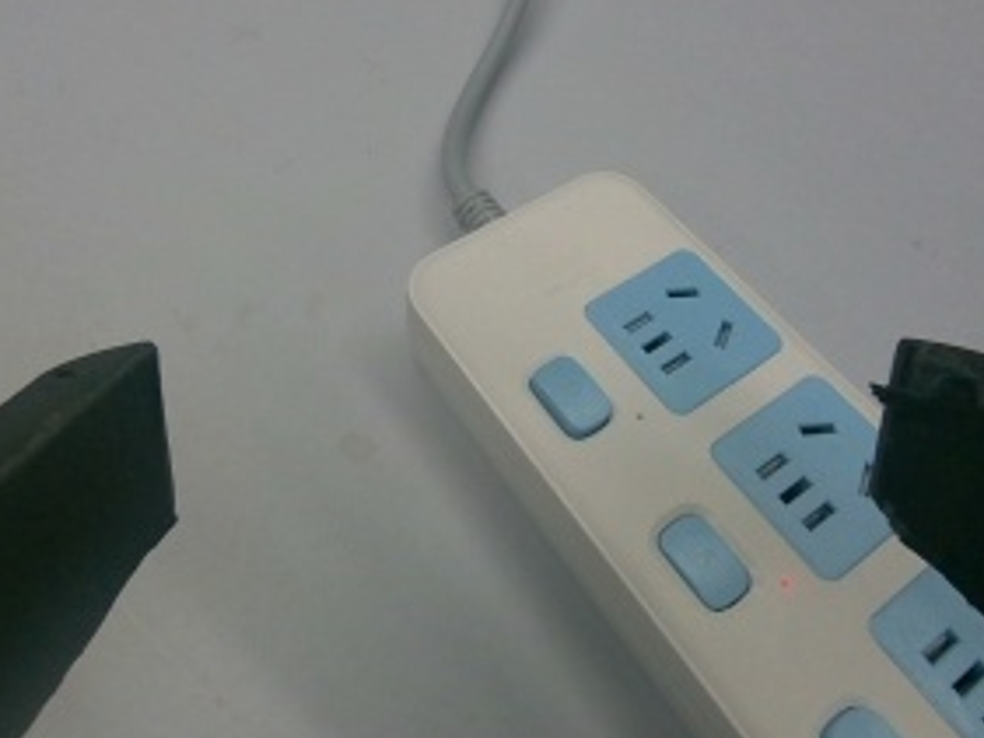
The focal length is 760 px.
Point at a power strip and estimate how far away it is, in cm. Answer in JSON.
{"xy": [625, 445], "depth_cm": 15.9}
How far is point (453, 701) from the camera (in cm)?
15.9
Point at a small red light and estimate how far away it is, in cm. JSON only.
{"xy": [786, 575], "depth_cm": 14.5}
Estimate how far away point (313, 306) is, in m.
0.213
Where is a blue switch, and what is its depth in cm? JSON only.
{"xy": [705, 557], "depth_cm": 14.7}
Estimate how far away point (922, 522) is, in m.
0.086
